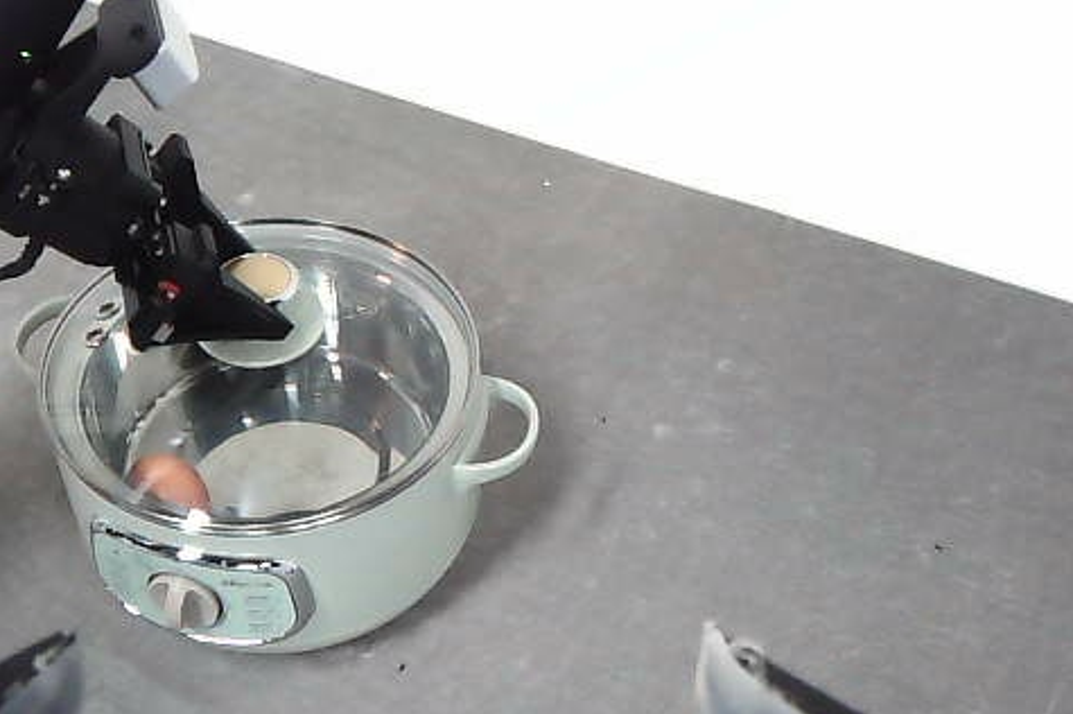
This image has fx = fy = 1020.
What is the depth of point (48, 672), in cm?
11.3
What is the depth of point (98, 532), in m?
0.520
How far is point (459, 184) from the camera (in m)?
0.875
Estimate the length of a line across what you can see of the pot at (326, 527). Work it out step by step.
True size ≈ 23.0 cm
Edge pixels: (72, 512), (478, 366)
Size in the image = √((478 − 72)² + (512 − 366)²) = 431 px
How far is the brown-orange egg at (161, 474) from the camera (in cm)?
59.4
